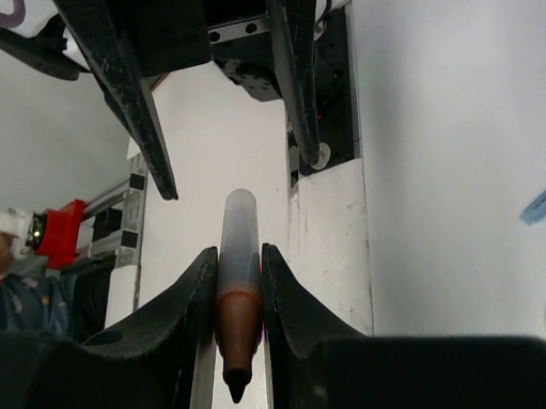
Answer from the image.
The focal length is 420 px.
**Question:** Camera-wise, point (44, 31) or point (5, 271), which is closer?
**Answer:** Between point (44, 31) and point (5, 271), the one closer to the camera is point (44, 31).

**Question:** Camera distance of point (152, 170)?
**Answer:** As far as I can tell, point (152, 170) is 17.6 centimeters from the camera.

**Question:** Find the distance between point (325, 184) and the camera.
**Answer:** Seen from the camera, point (325, 184) lies at a depth of 45.0 centimeters.

